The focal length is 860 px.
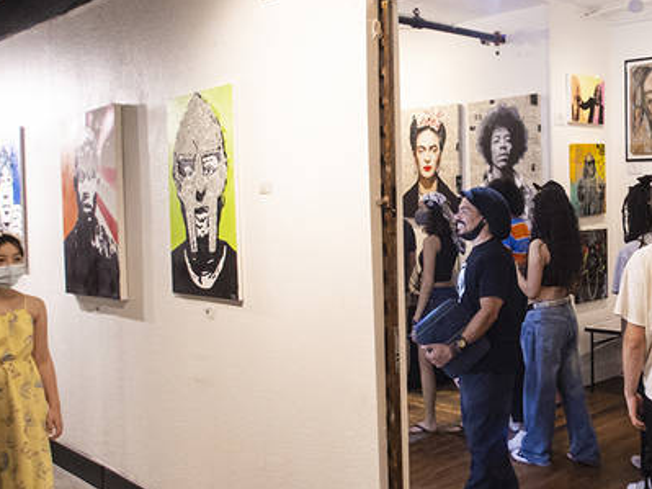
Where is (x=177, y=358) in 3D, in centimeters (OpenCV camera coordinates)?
(-69, 57, 436)

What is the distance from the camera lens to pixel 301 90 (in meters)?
3.38

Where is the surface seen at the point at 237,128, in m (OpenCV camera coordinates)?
(-0.34, -0.48, 3.76)

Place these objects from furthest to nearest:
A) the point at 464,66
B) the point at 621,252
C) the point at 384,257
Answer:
the point at 464,66, the point at 621,252, the point at 384,257

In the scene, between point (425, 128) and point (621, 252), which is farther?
point (621, 252)

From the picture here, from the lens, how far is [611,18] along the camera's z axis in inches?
270

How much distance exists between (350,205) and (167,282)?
1547 millimetres

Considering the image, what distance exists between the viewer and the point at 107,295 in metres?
4.88

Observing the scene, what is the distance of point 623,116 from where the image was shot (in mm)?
6810

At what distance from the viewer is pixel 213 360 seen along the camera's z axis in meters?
4.05

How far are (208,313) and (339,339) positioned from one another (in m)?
1.01

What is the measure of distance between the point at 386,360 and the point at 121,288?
2046 millimetres

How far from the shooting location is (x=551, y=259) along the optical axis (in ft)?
15.0

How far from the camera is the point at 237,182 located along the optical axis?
3.76 metres

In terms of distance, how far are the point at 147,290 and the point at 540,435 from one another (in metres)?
2.39

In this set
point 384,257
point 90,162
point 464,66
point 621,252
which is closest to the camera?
point 384,257

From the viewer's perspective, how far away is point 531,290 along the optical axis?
468 cm

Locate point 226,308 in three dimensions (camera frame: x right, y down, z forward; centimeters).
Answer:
(-41, 29, 392)

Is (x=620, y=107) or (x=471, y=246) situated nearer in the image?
(x=471, y=246)

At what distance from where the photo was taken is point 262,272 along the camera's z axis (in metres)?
3.65

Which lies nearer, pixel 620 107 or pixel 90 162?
pixel 90 162

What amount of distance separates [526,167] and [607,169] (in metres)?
0.69

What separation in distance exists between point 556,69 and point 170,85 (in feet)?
11.9
